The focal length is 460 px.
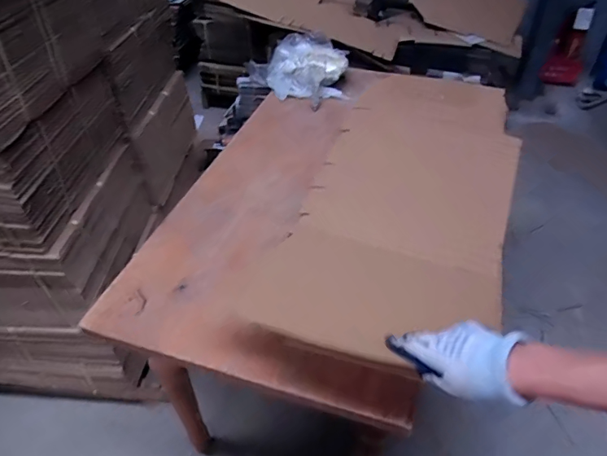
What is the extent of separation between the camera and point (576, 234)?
6.491ft

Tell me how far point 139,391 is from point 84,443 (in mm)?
200

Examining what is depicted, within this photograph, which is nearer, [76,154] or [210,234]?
[210,234]

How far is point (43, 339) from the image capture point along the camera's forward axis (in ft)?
4.163

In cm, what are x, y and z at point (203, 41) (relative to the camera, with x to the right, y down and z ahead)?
(-56.3, -104.9, 257.5)

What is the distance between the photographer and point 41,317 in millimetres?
1211

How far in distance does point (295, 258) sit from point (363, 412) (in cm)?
33.7

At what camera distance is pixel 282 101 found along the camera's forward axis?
1424mm

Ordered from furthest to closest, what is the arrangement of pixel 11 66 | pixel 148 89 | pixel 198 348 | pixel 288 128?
pixel 148 89
pixel 288 128
pixel 11 66
pixel 198 348

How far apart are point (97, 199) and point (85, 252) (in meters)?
0.157

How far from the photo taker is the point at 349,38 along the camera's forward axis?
7.907 ft

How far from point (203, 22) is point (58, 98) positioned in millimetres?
1663

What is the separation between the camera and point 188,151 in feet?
6.072

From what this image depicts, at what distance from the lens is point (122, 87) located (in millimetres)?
1339

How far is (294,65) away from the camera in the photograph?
138.8 centimetres

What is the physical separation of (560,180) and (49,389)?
2.111m

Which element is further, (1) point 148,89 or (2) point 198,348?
(1) point 148,89

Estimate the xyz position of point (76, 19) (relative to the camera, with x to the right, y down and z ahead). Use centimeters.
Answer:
(-53.8, -49.2, 108.0)

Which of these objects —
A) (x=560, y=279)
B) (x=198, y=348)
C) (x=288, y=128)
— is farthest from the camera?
(x=560, y=279)

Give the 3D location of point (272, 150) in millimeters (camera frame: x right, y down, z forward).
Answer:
(-81, -205, 1205)

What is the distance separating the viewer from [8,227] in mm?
1011

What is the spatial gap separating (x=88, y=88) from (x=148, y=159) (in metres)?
0.393

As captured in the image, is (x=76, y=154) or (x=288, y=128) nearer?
(x=76, y=154)
